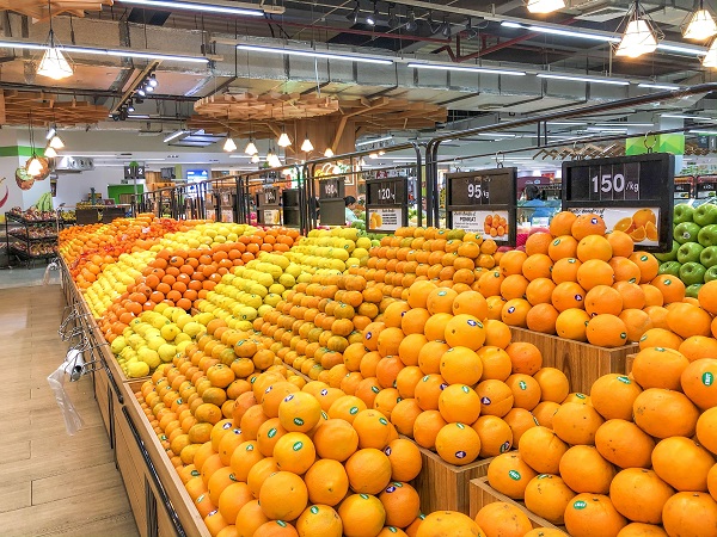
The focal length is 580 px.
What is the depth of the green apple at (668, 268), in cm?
341.4
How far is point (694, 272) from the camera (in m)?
3.303
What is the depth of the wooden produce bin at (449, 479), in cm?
164.6
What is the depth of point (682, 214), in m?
3.595
